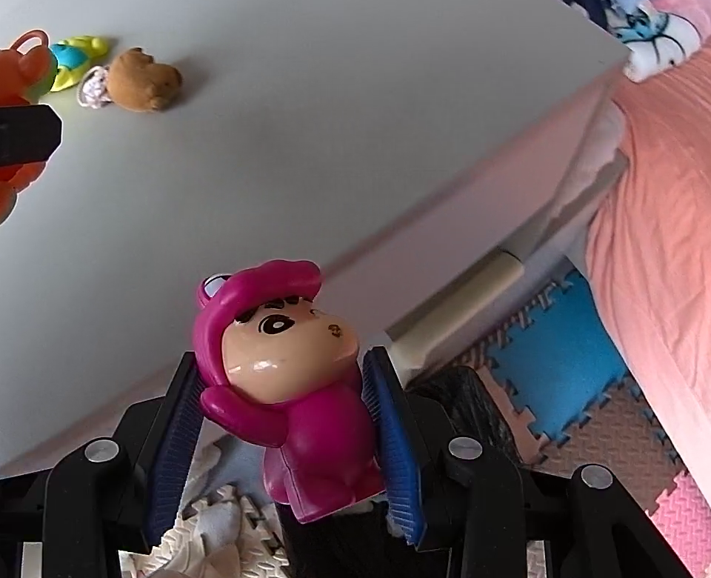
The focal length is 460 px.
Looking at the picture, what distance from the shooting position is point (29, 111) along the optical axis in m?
0.10

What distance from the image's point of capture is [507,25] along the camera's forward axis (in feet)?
0.82

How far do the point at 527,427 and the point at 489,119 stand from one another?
0.79 m

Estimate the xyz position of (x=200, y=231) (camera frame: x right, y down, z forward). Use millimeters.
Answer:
(-71, -26, 200)

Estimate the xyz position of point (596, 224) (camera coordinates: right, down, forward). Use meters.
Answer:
(0.426, -0.101, 0.712)

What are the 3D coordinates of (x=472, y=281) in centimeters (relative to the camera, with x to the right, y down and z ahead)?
(13.6, -0.7, 51.9)

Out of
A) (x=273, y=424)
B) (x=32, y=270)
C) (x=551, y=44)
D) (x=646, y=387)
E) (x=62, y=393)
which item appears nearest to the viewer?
(x=273, y=424)

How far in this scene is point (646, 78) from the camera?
56.2 centimetres

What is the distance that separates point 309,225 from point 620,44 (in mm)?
253

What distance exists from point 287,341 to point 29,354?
166 millimetres

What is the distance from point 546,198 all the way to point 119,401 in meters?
0.37

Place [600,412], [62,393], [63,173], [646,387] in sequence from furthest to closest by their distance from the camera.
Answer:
[600,412] → [646,387] → [63,173] → [62,393]

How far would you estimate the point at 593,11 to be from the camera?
43.9 cm

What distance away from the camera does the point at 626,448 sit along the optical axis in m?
0.80

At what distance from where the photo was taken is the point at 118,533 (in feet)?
0.19

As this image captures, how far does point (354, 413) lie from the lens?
3.76 inches

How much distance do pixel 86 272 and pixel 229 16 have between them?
0.20 meters

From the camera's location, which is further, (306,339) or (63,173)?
(63,173)

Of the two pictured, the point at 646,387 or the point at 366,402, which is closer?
the point at 366,402

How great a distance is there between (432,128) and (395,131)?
0.02 meters

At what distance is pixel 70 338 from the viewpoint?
0.594 ft

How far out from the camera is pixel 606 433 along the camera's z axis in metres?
0.82

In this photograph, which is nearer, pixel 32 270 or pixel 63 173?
pixel 32 270
